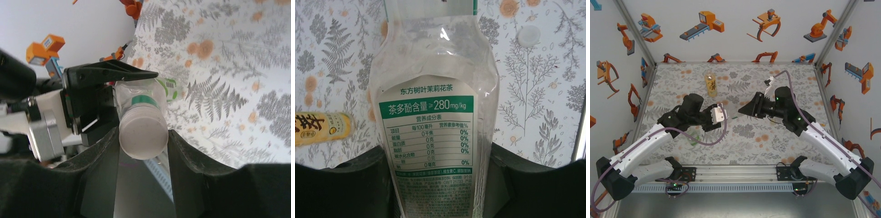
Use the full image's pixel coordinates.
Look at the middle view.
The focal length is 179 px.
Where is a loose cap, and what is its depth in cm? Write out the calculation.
Location: (529, 35)
Endpoints: (527, 25), (527, 47)
Apparent size = 47 - 25 = 22 px
Actual size ~ 3.7 cm
Distance from the camera = focal length * actual size / apparent size = 179 * 3.7 / 22 = 30.1 cm
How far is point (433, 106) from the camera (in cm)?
7.7
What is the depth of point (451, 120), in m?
0.078
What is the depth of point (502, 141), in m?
0.306
